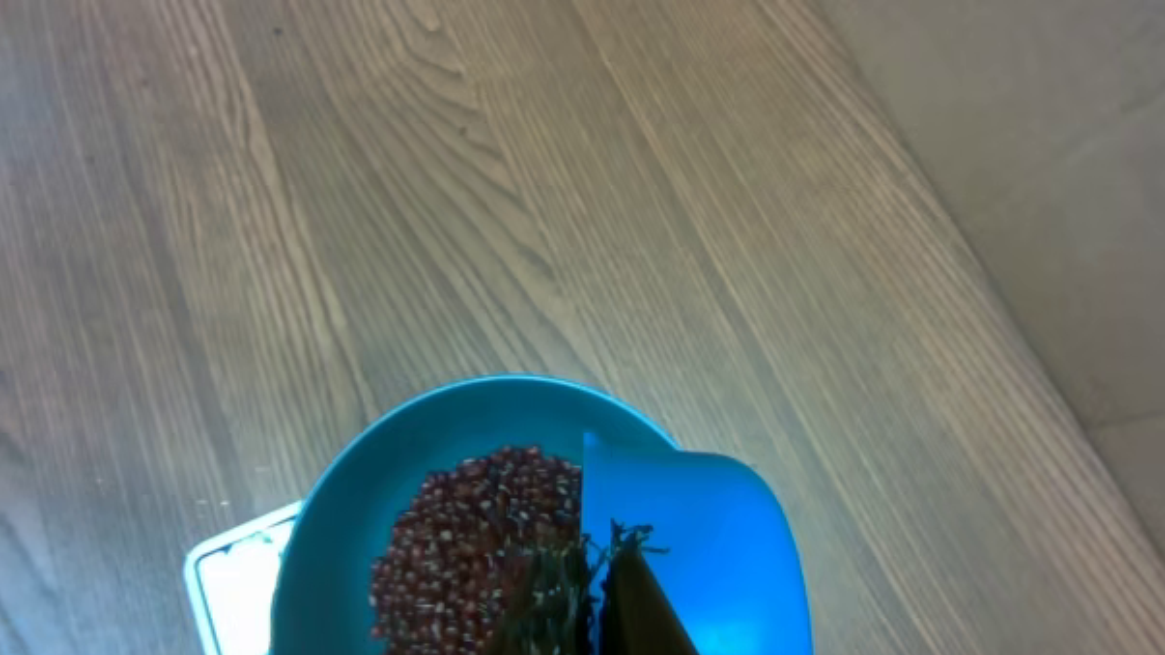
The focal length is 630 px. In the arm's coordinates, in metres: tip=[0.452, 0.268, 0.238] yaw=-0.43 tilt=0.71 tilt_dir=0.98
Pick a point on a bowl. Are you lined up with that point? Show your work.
Bowl: at (483, 414)
Where the gripper would land if it went straight down: (547, 536)
Gap right in the picture ≈ -0.030 m
Gap up in the picture ≈ 0.050 m
Picture right, in the arm's axes = (cos(yaw), sin(yaw)) = (cos(-0.43), sin(-0.43)) = (0.909, -0.417)
Picture up, in the arm's axes = (-sin(yaw), cos(yaw)) = (0.417, 0.909)
Move = gap right × picture right + gap up × picture up = -0.030 × (0.909, -0.417) + 0.050 × (0.417, 0.909) = (-0.006, 0.058) m
Goal = tip + move = (0.452, 0.268) + (-0.006, 0.058) = (0.446, 0.326) m
Length of the move = √((-0.006)² + 0.058²) = 0.058 m
Lined up (within 0.02 m)? 0.058 ≥ 0.02, so no
